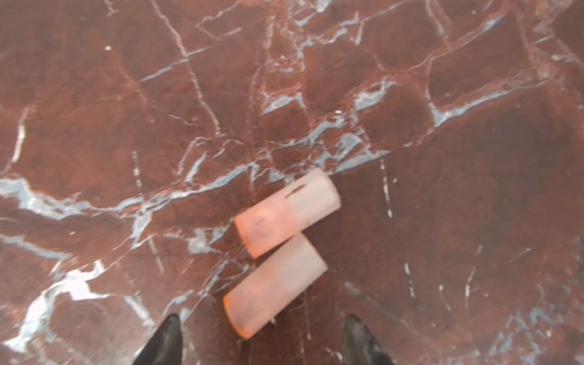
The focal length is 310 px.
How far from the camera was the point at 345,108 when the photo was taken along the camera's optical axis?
0.126 m

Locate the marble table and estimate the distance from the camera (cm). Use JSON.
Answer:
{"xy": [65, 61], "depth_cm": 11.2}

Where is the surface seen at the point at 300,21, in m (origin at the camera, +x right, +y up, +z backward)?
(0.003, 0.062, -0.124)

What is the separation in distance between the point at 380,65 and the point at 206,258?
9.8 centimetres

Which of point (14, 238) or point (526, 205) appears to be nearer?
point (14, 238)

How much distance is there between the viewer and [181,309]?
118 millimetres

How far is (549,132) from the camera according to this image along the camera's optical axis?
0.135 m

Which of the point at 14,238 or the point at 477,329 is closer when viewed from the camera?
the point at 14,238

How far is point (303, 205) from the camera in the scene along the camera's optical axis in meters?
0.111

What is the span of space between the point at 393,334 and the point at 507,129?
0.087m

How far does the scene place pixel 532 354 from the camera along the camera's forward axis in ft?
0.437

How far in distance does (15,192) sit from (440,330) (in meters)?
0.168

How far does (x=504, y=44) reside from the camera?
0.438ft

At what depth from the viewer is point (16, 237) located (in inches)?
4.35

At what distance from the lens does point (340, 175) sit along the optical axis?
125 mm

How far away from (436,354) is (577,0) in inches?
5.70

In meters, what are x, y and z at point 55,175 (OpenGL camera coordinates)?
(-0.091, 0.003, -0.112)
